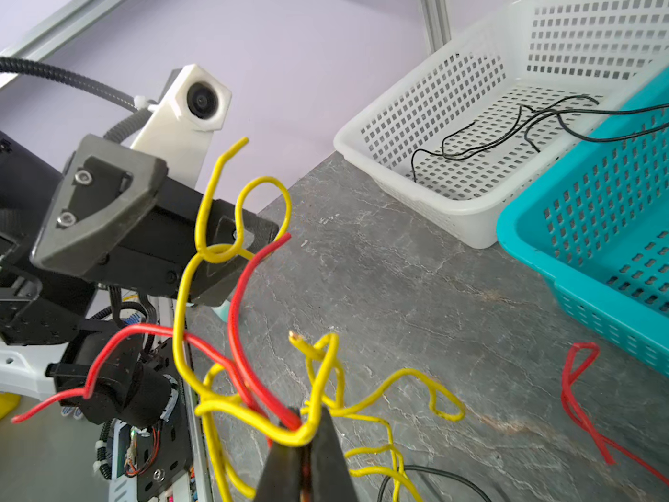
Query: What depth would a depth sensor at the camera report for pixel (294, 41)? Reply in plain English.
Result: From the viewpoint of this photo, pixel (294, 41) is 58.1 centimetres away.
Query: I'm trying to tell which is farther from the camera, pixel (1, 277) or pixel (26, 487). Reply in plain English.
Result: Of pixel (1, 277) and pixel (26, 487), the one sitting further away is pixel (26, 487).
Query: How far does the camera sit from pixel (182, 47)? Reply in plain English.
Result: Along the camera's viewing axis, pixel (182, 47) is 49.9 centimetres out.
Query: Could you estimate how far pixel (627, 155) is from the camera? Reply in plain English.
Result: The scene depth at pixel (627, 155) is 28.8 centimetres.
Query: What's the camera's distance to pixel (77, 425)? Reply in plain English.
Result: The camera is separated from pixel (77, 425) by 46.7 centimetres.
